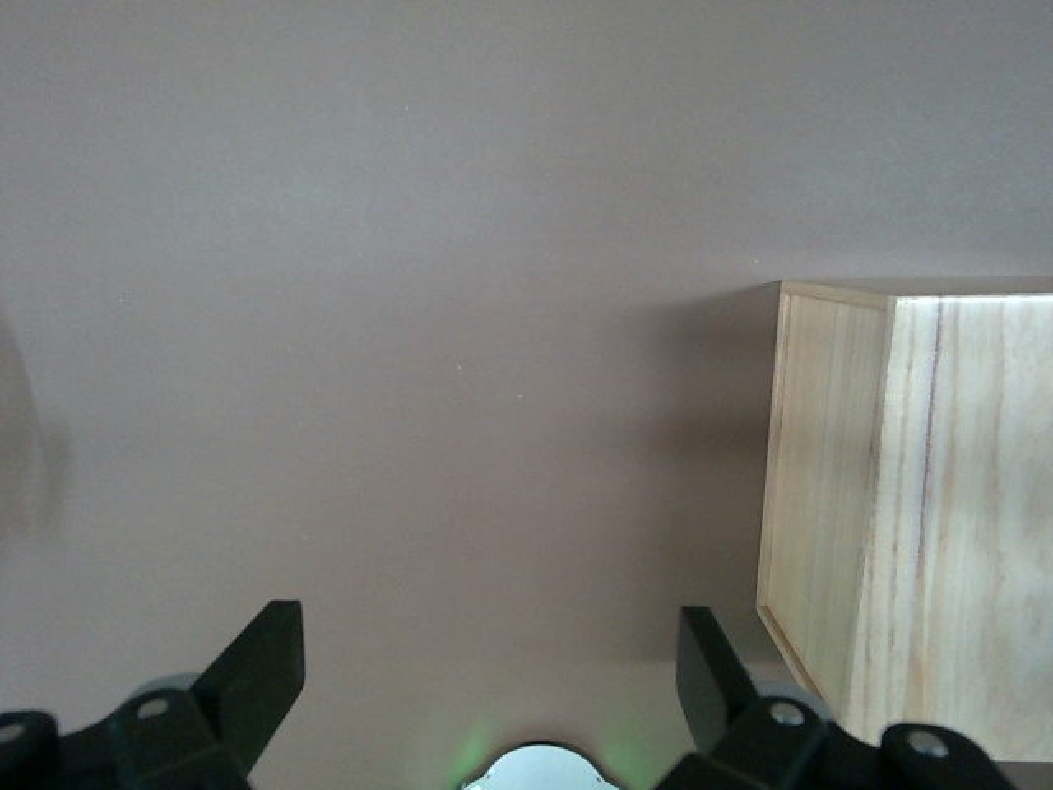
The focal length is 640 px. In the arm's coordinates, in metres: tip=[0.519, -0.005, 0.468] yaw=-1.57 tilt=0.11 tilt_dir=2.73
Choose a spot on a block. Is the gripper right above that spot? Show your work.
Block: pixel (905, 583)
Spot straight below the gripper: (542, 375)
Error right in the picture ≈ 0.257 m
Error up in the picture ≈ -0.118 m
Picture right, in the arm's axes = (cos(yaw), sin(yaw)) = (cos(-1.57), sin(-1.57)) = (0.001, -1.000)
Picture up, in the arm's axes = (-sin(yaw), cos(yaw)) = (1.000, 0.001)
Move = error right · picture right + error up · picture up = 0.257 · (0.001, -1.000) + (-0.118) · (1.000, 0.001) = (-0.118, -0.257) m
New position = tip + move = (0.519, -0.005) + (-0.118, -0.257) = (0.401, -0.262) m
Distance to move = √((-0.118)² + (-0.257)²) = 0.283 m
Lined up (within 0.02 m)? 0.283 ≥ 0.02, so no
